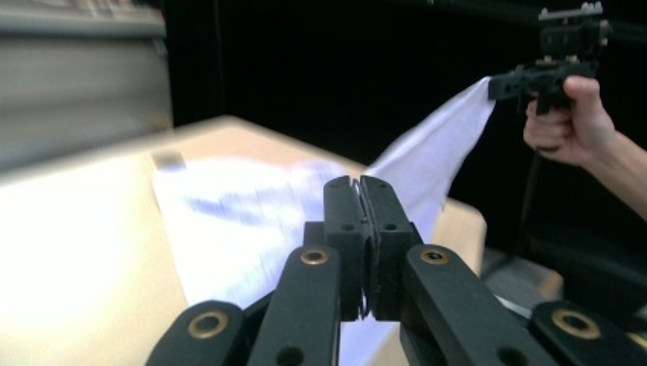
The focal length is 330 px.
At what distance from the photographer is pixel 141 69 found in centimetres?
173.7

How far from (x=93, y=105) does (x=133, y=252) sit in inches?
60.98

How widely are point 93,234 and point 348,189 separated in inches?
15.80

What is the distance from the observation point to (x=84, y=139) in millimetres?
1867

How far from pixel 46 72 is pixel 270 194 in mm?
1411

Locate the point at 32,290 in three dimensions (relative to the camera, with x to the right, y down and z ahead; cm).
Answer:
(-27.5, 10.3, 31.2)

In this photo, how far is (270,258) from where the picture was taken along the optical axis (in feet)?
1.348

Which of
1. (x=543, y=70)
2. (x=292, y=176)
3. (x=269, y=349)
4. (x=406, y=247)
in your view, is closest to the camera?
(x=269, y=349)

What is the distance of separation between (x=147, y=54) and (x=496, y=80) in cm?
187.8

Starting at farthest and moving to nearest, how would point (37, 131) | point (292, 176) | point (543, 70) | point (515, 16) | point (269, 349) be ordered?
point (37, 131) → point (515, 16) → point (292, 176) → point (543, 70) → point (269, 349)

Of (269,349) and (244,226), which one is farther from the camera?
(244,226)

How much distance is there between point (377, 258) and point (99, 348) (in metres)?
0.309

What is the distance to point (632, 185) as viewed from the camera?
15.80 inches

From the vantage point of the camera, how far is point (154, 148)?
61.3cm

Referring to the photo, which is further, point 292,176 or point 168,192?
point 292,176

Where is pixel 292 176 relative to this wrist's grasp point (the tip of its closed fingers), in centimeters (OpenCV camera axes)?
(-6.6, -1.8, 50.0)

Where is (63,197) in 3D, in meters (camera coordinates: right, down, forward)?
(-0.348, 0.020, 0.440)

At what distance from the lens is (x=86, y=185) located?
47.4 centimetres

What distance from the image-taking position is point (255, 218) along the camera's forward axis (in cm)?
47.9

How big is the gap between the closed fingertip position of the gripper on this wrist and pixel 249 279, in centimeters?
29.7

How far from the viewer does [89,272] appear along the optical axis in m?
0.343

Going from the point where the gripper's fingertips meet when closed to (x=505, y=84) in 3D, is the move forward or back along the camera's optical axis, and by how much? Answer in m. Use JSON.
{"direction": "forward", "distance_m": 0.237}

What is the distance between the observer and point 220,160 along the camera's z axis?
60.6 cm

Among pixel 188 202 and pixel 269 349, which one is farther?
pixel 188 202

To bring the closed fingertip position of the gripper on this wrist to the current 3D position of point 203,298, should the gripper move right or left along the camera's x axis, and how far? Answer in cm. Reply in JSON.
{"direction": "left", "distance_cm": 13.3}

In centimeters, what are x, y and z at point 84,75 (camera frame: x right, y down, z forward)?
(-108.1, -48.8, 149.2)

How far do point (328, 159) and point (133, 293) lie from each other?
46.4 centimetres
